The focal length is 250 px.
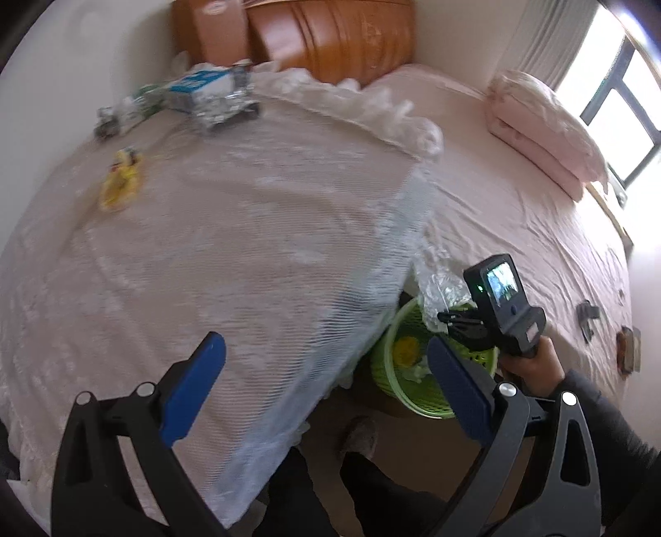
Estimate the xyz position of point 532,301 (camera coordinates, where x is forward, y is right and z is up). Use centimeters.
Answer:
(52.2, 56.8, -9.1)

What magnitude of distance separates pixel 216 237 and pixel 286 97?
0.749ft

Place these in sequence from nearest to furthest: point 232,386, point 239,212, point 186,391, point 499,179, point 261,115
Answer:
point 186,391 → point 232,386 → point 239,212 → point 261,115 → point 499,179

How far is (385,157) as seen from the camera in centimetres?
24.7

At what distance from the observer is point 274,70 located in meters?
0.33

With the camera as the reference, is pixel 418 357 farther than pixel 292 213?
Yes

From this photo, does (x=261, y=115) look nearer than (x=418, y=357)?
Yes

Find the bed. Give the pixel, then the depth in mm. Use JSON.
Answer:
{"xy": [517, 215], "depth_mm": 665}

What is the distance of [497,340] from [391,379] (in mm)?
236

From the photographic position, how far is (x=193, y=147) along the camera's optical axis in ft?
0.80

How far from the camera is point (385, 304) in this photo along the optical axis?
0.21 m

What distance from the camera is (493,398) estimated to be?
64mm

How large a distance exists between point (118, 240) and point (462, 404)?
28.9 cm

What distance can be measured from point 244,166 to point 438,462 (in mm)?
1178

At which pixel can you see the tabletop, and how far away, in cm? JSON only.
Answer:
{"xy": [207, 256], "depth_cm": 18.7}

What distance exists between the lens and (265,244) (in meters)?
0.19

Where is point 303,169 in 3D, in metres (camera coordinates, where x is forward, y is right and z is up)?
(0.232, -0.021, 0.095)

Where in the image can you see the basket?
[397,380]

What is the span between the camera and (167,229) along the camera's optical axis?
196 millimetres

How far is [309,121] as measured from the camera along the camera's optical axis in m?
0.27
